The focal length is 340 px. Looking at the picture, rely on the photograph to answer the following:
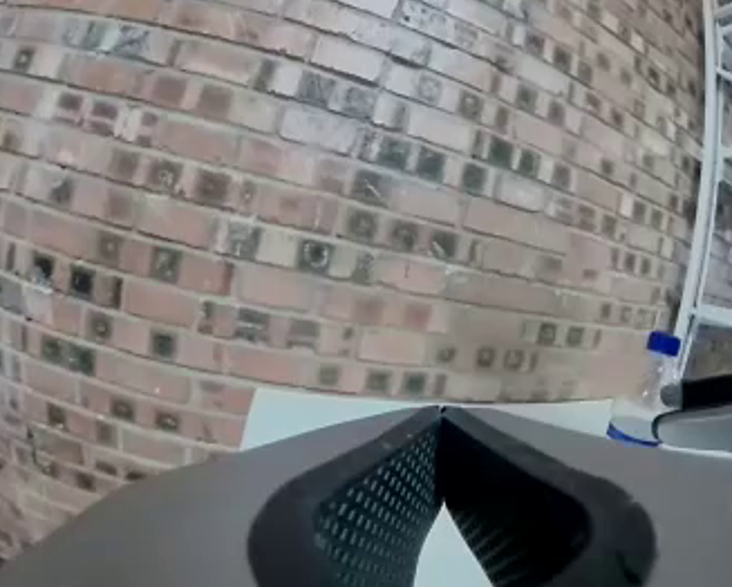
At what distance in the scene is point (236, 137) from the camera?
18.16 inches

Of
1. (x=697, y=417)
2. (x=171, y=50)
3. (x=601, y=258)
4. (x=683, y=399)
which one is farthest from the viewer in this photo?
(x=601, y=258)

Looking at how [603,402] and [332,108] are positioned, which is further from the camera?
[603,402]

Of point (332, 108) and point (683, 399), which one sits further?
point (332, 108)

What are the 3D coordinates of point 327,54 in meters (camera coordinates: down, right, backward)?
(-0.360, -0.074, -0.449)

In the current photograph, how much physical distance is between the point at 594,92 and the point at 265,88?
2.105 feet

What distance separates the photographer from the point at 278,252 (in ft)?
1.658

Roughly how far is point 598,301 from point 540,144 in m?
0.363

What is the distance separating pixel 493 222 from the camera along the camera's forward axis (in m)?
0.544

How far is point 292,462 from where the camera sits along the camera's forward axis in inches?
3.24

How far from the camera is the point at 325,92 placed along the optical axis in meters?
0.462

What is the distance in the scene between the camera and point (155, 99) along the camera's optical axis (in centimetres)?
43.1

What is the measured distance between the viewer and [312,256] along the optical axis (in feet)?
1.683

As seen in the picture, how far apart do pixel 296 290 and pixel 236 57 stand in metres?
0.364

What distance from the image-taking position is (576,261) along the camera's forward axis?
0.587 meters

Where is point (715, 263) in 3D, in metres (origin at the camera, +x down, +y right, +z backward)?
(-0.043, 1.031, -0.682)

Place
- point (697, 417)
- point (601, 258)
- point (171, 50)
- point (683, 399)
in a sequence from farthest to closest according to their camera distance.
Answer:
point (601, 258) > point (171, 50) > point (683, 399) > point (697, 417)

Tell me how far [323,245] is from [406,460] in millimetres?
442

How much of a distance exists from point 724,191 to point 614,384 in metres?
0.712

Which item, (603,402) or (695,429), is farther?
(603,402)

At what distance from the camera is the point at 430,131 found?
0.495 m

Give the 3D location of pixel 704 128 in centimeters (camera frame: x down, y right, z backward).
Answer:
(-43.8, 94.4, -58.0)

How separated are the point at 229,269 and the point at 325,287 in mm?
144
